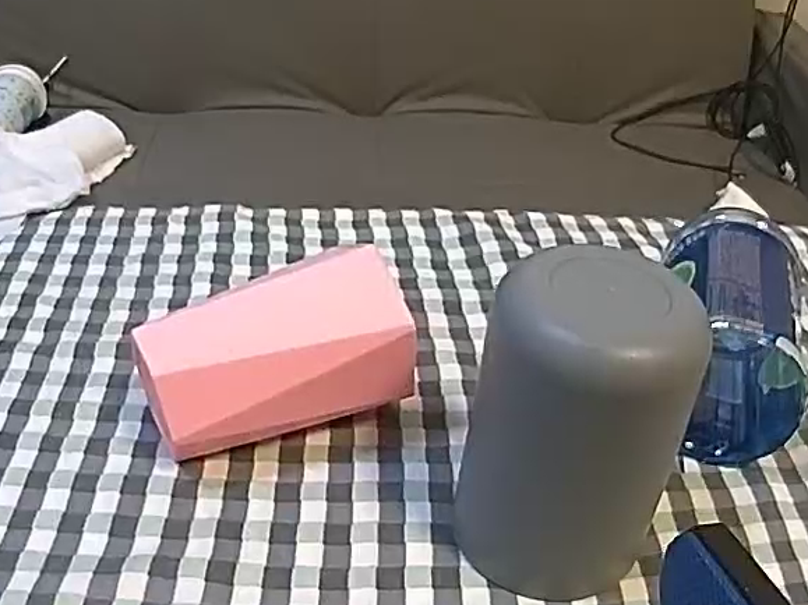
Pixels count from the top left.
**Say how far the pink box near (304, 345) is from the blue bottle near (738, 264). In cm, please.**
18.5 centimetres

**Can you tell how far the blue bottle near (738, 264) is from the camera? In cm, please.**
32.6 centimetres

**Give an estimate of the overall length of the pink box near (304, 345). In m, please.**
0.098 metres

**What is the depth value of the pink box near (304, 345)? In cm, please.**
30.2 centimetres

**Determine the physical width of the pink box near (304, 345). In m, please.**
0.057 metres

